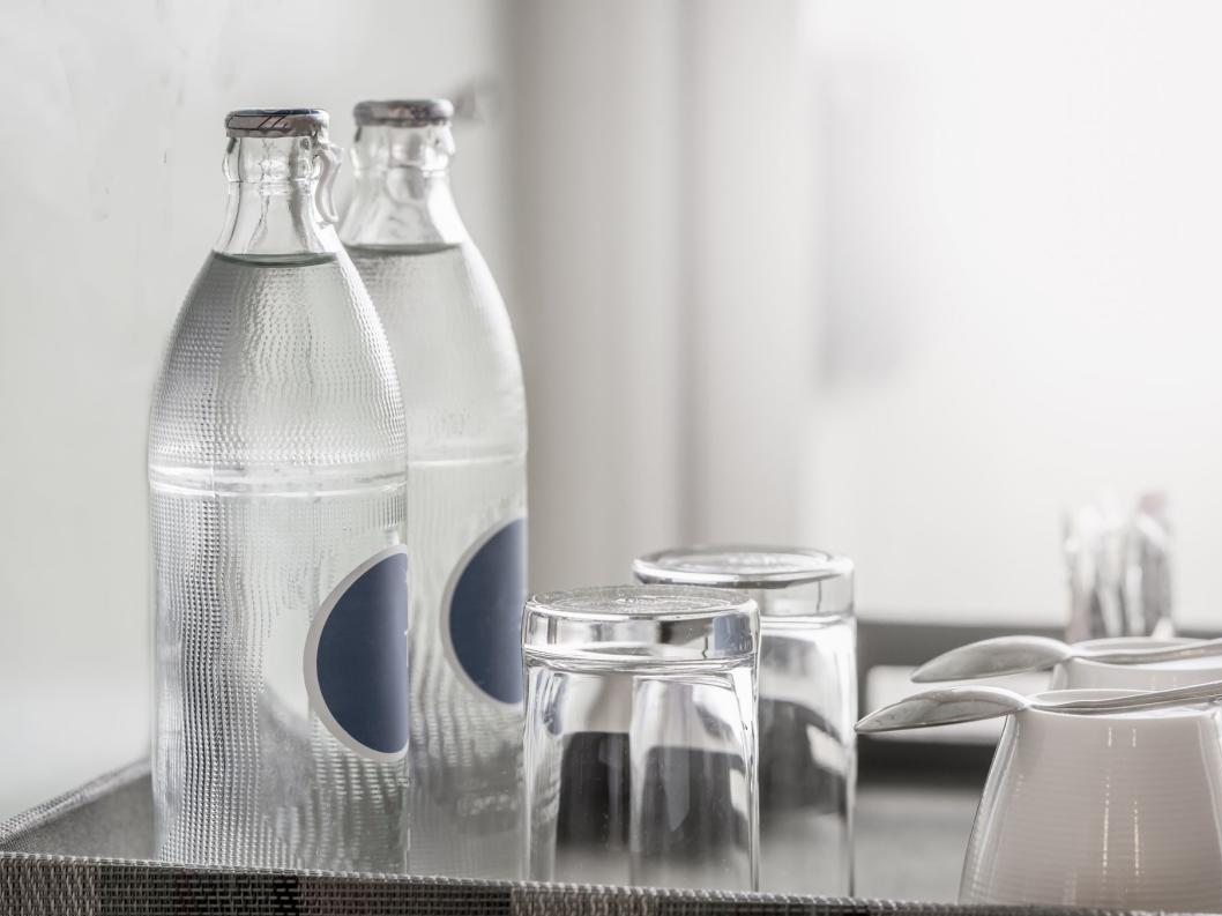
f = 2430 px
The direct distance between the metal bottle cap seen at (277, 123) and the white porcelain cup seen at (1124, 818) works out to 30 centimetres.
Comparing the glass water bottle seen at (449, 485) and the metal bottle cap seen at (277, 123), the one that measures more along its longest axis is the glass water bottle.
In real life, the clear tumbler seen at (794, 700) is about 11 centimetres long.
